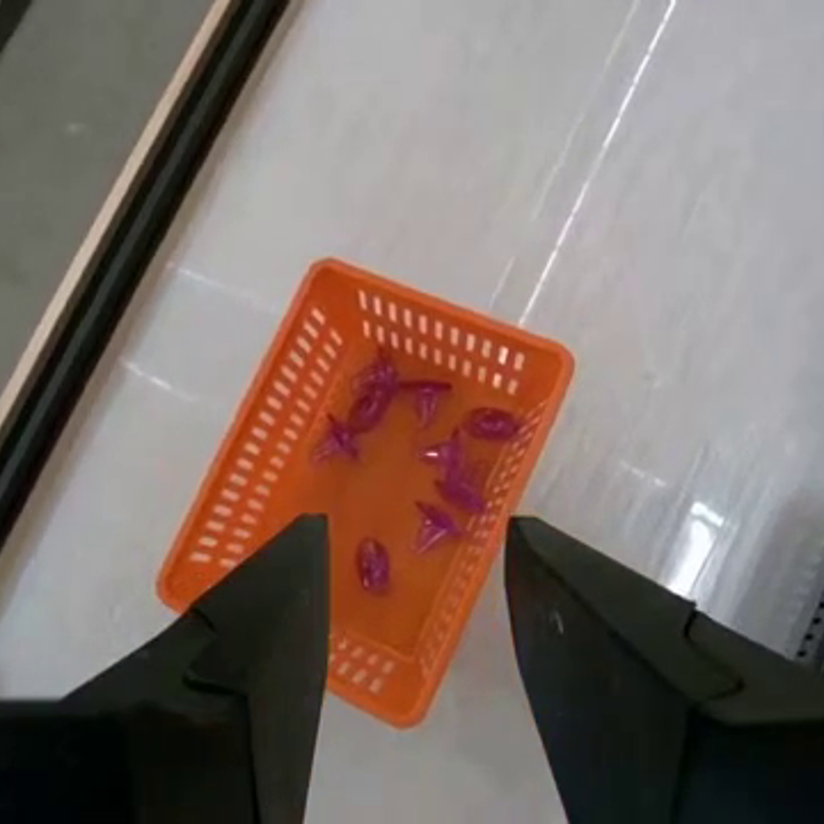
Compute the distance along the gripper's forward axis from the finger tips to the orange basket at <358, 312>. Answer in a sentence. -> The fingertips would draw even with the orange basket at <358, 312> after a forward move of 22.6 centimeters.
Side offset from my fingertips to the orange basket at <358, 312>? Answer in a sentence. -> The arm's lateral step to align the jaws with the orange basket at <358, 312> is 0.8 centimeters to the left.
